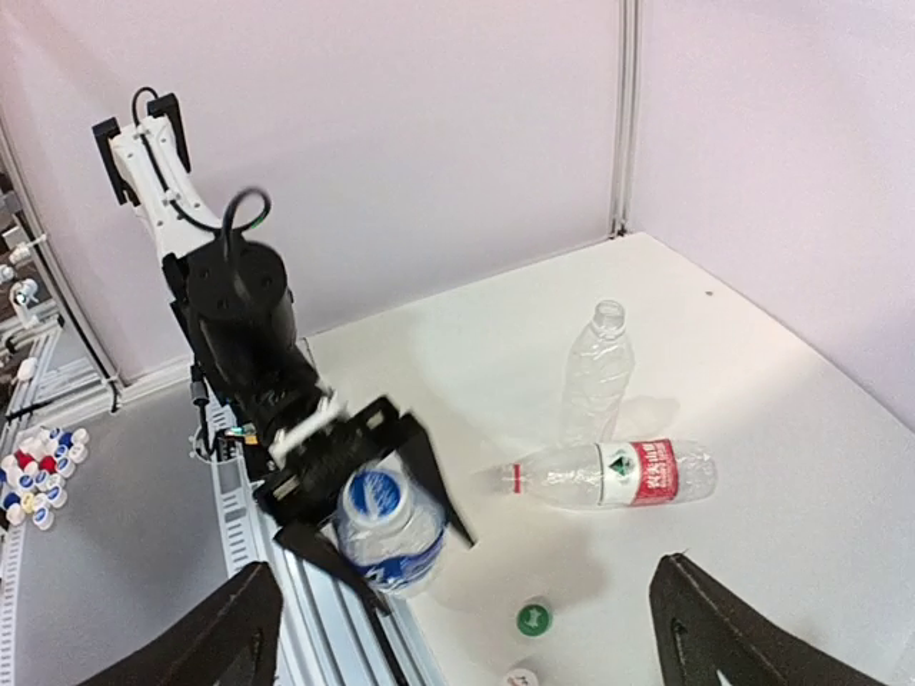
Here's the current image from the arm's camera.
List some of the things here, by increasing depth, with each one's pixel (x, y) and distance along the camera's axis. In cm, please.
- white bottle cap: [378, 498]; 21.1 cm
- green bottle cap: [535, 619]; 39.0 cm
- clear plastic bottle: [601, 362]; 43.2 cm
- clear plastic bottle: [658, 472]; 45.4 cm
- white bottle cap: [57, 496]; 50.4 cm
- white bottle cap: [65, 466]; 54.6 cm
- white bottle cap: [77, 452]; 57.0 cm

